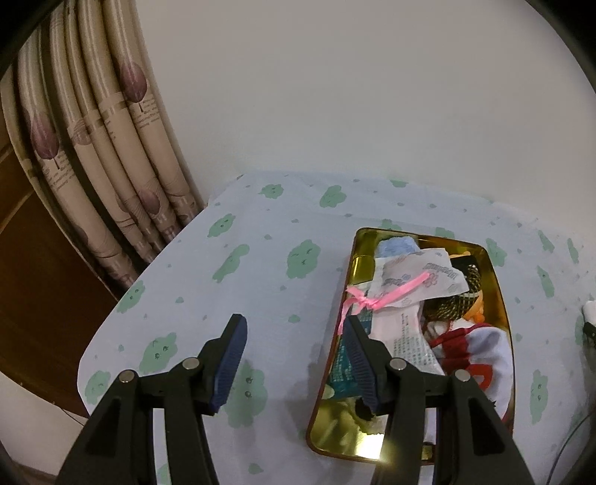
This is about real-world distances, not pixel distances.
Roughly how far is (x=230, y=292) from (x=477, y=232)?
39.8 cm

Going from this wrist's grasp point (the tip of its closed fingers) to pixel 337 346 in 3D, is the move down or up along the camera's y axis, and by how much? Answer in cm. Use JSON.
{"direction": "down", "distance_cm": 3.8}

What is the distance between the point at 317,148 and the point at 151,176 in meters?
0.483

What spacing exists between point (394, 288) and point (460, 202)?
31.6cm

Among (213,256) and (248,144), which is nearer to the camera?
(213,256)

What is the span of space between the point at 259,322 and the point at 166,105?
0.653 m

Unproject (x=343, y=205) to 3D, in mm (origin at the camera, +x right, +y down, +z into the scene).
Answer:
(86, -89, 384)

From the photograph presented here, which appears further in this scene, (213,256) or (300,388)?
(213,256)

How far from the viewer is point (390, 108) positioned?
0.323 meters

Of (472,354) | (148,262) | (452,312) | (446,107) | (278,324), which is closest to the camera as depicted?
(472,354)

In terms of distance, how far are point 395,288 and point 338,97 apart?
0.366 m

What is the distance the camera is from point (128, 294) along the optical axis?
29.4cm

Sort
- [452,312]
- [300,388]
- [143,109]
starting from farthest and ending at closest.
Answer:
[143,109]
[300,388]
[452,312]

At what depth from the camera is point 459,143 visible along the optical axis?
0.302 meters

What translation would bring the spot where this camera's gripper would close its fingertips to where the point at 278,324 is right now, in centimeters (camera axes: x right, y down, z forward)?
(-1.6, 4.0, 11.3)

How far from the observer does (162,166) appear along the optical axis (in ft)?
1.855

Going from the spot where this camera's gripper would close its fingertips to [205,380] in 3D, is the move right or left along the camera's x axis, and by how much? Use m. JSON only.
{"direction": "left", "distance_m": 0.031}

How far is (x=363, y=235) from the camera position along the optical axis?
0.860 ft

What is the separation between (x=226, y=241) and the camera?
35.7cm

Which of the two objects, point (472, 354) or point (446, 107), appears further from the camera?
point (446, 107)

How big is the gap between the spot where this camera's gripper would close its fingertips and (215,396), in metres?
0.072

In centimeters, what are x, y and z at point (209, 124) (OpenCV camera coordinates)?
(-21.8, -34.1, 49.5)

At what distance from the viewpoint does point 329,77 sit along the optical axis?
1.061 ft

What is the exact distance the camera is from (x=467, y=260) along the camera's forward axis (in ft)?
0.571

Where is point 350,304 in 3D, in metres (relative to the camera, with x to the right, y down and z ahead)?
(0.048, 0.041, 0.186)

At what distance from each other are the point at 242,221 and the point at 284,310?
19.7 centimetres

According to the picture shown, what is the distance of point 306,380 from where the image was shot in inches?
7.65
